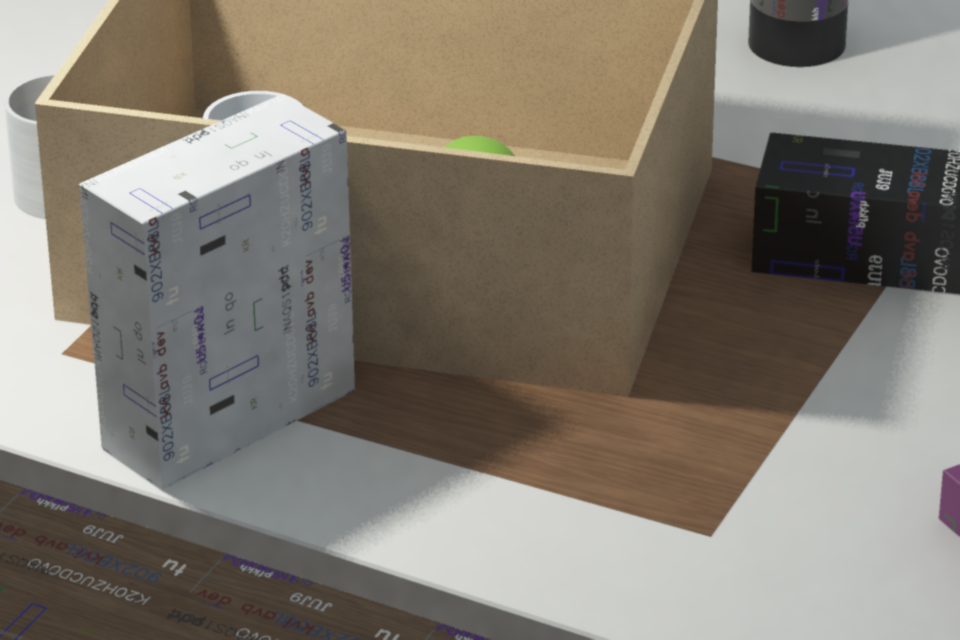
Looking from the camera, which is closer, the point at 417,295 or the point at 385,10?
the point at 417,295

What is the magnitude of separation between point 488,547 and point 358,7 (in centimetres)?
52.8

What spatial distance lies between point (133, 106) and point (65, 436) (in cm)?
30.4

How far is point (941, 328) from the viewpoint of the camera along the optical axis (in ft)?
7.467

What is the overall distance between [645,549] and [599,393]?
6.70 inches

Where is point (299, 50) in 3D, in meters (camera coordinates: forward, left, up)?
(2.474, 0.133, 0.199)

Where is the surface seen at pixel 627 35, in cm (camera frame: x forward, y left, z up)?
(240.0, -10.6, 20.4)

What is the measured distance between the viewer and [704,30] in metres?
2.330

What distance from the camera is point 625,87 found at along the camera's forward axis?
2424mm

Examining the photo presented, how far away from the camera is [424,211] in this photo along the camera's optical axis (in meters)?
2.168

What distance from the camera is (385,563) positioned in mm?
2062

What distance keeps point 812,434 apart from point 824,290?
0.172m

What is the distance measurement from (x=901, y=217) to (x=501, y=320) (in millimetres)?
295

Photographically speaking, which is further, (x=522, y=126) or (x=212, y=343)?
(x=522, y=126)

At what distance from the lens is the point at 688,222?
7.784 feet

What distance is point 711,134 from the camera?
242.8cm

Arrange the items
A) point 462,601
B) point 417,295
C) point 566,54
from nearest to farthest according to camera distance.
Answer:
point 462,601 < point 417,295 < point 566,54

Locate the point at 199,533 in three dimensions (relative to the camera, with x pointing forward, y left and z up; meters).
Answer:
(2.120, 0.177, -0.135)

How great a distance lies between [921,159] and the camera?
2324 millimetres

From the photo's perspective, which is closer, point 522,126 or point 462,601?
point 462,601

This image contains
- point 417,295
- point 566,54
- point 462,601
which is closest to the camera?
point 462,601

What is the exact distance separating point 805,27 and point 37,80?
0.588 meters

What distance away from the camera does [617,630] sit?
200.6 cm
